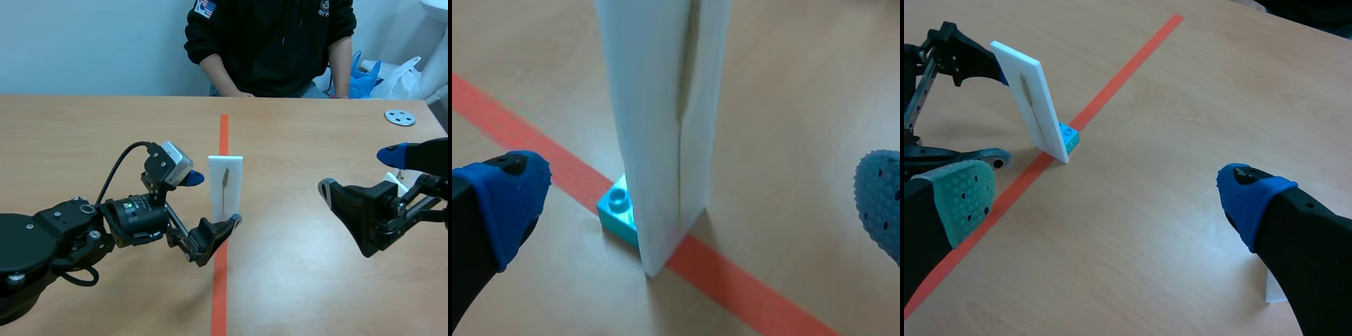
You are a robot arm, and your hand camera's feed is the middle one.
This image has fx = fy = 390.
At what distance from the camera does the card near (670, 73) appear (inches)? 3.8 in
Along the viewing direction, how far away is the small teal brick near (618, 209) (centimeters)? 16.8 cm
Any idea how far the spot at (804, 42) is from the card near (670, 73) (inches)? 7.6 in
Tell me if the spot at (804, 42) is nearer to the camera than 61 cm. Yes
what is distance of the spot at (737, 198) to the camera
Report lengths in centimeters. 19.1 cm
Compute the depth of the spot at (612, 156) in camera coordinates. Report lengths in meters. 0.203 m
